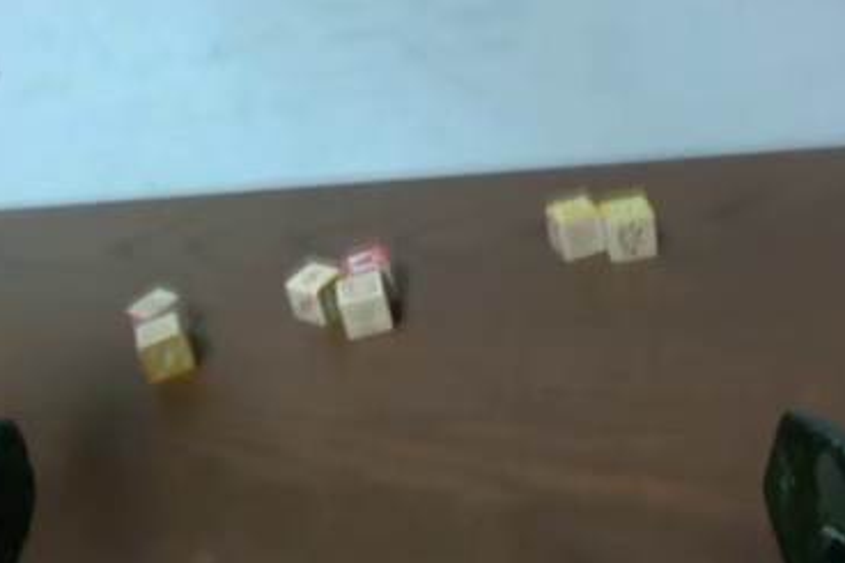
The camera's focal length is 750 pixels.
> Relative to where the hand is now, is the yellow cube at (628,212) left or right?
Right, I think.
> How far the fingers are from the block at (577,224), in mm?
It measures 422 mm.
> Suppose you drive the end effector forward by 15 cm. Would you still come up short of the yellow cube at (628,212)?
yes
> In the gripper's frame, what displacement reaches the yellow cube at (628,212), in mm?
Go 157 mm right, 135 mm down and 371 mm forward.
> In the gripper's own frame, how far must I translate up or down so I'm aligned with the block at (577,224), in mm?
The up/down offset of the block at (577,224) from the tool axis, in gripper coordinates, is 146 mm down.
